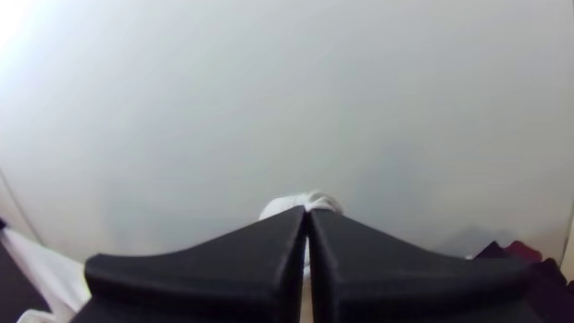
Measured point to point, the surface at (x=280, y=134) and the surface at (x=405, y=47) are 11.6 in apart.
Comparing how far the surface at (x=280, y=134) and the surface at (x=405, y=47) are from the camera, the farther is the surface at (x=280, y=134).
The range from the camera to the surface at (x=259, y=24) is 21.4 in.
